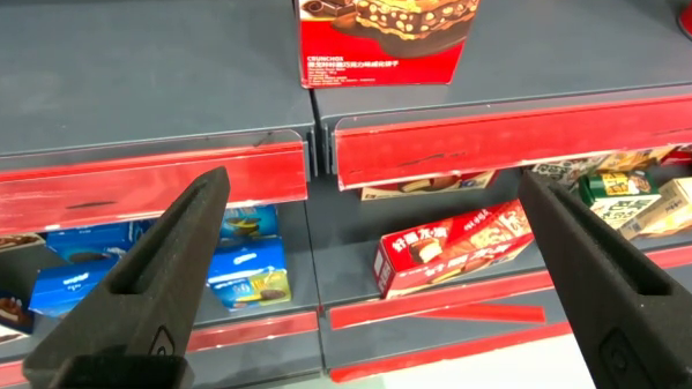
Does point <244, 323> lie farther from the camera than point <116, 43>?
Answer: yep
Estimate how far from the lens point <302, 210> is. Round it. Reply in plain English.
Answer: About 69 cm from the camera.
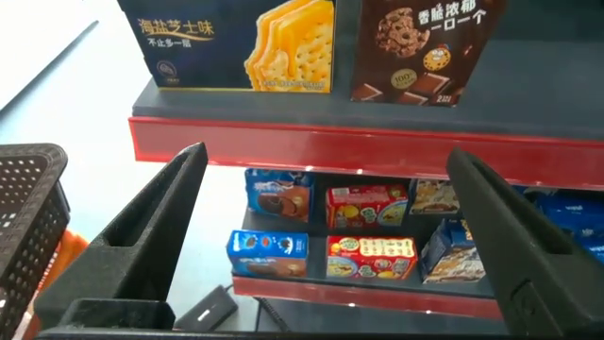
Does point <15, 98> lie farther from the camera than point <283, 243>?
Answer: yep
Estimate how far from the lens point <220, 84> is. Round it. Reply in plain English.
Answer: About 28 cm from the camera.
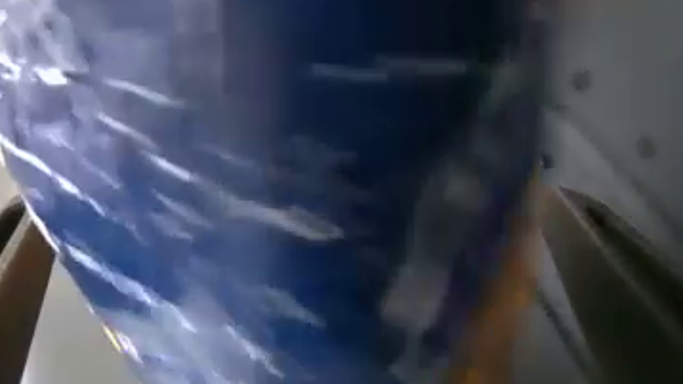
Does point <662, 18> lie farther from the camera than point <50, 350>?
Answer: nope
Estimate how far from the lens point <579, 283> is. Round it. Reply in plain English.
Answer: About 11 cm from the camera.
